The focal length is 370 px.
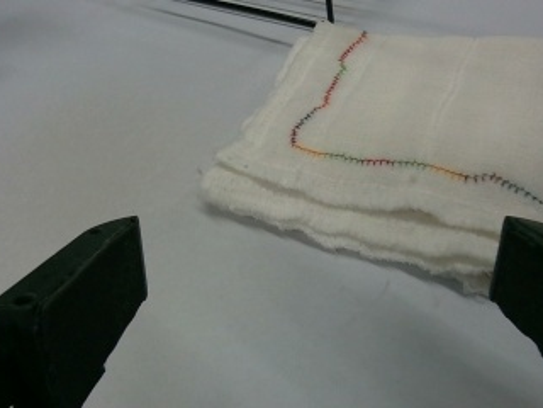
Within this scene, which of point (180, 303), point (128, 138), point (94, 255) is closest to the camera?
point (94, 255)

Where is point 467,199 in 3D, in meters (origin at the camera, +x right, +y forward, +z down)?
(0.075, 0.138, -0.002)

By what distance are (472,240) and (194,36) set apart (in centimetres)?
26.1

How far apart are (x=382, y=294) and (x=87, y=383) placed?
0.338 feet

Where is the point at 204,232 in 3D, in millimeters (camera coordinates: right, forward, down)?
(-31, 175, 13)

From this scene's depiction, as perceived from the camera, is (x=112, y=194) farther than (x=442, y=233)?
Yes

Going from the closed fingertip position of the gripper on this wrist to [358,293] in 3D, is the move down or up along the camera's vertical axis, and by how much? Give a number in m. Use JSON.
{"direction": "down", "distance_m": 0.028}

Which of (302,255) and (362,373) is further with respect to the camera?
(302,255)

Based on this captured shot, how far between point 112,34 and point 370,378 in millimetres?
345

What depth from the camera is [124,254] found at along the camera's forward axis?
0.085m

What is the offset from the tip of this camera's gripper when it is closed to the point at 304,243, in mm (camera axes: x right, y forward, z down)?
(2, 48, 11)

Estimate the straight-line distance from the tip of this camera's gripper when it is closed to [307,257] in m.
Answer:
0.046

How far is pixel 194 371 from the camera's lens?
13.6cm

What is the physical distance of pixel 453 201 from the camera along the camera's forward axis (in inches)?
5.46

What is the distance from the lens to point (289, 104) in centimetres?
19.5

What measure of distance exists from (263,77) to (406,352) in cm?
18.5

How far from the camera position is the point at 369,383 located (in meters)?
0.122

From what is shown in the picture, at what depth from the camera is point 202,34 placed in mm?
298

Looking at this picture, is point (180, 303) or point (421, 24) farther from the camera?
point (421, 24)

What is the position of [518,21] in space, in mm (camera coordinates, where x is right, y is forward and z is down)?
(154, 224, -114)

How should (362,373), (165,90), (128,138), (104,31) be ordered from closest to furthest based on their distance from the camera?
(362,373), (128,138), (165,90), (104,31)

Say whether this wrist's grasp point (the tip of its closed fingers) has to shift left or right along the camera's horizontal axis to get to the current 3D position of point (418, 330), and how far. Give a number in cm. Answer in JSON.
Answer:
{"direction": "right", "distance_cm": 4.0}

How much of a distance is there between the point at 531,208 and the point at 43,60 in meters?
0.380

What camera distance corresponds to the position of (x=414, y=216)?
14.3cm

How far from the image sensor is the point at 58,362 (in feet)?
0.204

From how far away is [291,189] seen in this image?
15.9 cm

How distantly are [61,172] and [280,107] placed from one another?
0.139 metres
